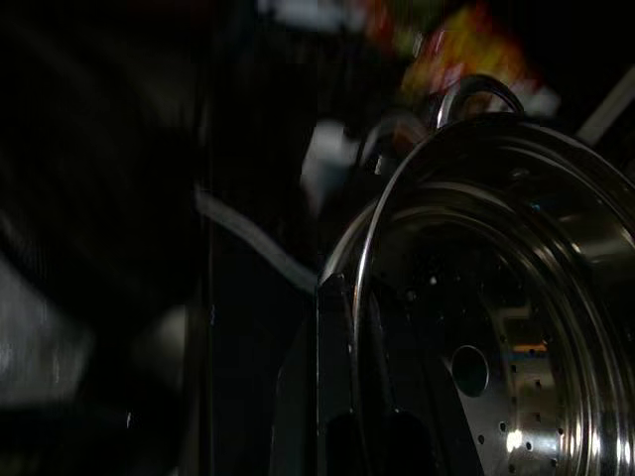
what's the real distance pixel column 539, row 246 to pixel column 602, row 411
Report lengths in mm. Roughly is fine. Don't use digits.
seventy-eight millimetres
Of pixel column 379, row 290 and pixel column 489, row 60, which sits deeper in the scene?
pixel column 489, row 60
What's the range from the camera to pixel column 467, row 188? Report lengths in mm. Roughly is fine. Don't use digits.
one hundred eighty-six millimetres
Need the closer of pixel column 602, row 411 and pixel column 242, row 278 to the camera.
pixel column 602, row 411
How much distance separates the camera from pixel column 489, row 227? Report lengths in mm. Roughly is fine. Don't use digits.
one hundred ninety-seven millimetres
